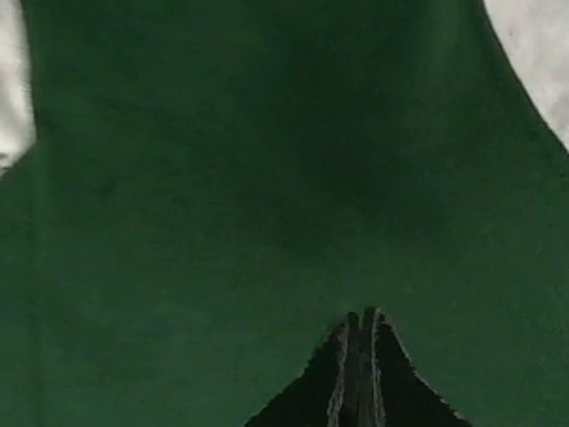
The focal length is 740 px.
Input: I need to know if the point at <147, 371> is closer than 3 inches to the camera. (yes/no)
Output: no
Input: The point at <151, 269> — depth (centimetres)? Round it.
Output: 17 centimetres
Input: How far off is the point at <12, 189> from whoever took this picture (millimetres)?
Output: 161 millimetres
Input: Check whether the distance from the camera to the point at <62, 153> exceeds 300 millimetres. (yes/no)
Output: no
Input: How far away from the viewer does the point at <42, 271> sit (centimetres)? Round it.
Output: 17 centimetres
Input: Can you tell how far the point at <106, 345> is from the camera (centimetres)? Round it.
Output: 17 centimetres
